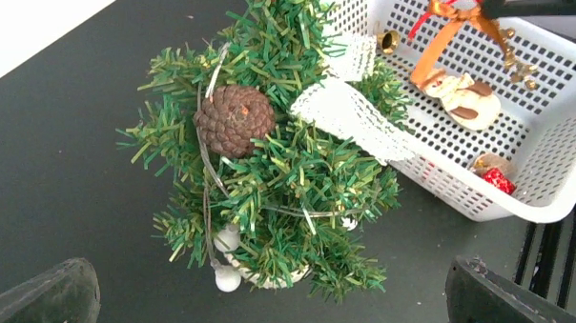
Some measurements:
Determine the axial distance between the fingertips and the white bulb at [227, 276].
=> approx. 9.7cm
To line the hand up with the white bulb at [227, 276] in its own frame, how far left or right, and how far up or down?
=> 2.9cm to the left, 9.3cm down
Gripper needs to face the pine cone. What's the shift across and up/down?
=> 1.9cm to the left, 0.8cm up
